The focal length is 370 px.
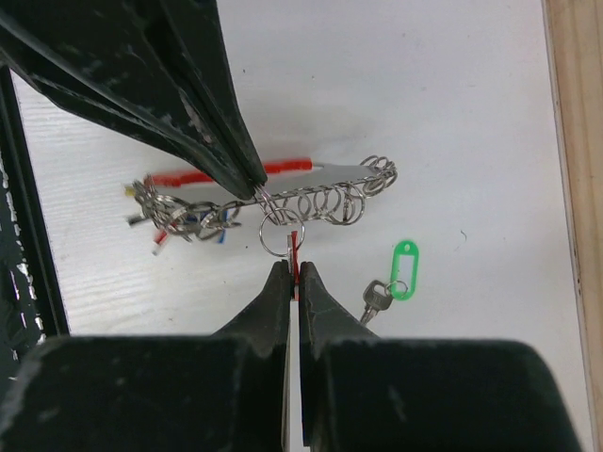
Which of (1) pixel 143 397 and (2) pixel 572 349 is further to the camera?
(2) pixel 572 349

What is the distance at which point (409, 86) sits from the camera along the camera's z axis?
284mm

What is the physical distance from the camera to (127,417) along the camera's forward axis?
0.030 meters

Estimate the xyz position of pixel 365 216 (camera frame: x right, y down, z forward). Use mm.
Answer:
(49, -9, 285)

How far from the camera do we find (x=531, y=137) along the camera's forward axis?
12.45 inches

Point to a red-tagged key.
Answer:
(295, 247)

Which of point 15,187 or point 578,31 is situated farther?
point 578,31

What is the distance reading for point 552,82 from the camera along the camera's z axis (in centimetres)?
31.4

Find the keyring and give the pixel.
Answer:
(282, 232)

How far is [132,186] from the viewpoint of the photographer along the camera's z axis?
242 millimetres

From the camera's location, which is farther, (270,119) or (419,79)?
(419,79)

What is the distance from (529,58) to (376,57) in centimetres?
14.2

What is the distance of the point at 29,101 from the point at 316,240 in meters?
0.206

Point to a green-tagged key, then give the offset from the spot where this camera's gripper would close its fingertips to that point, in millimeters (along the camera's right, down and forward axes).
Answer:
(403, 268), offset (84, 17, 147)

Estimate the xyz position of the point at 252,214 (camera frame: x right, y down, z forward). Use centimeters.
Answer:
(-3.5, -0.9, 26.3)

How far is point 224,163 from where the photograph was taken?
0.405 feet

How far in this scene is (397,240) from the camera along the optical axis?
0.294 metres

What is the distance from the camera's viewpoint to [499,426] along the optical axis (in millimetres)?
29

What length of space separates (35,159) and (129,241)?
0.075 m

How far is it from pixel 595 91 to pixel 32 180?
40.9 cm
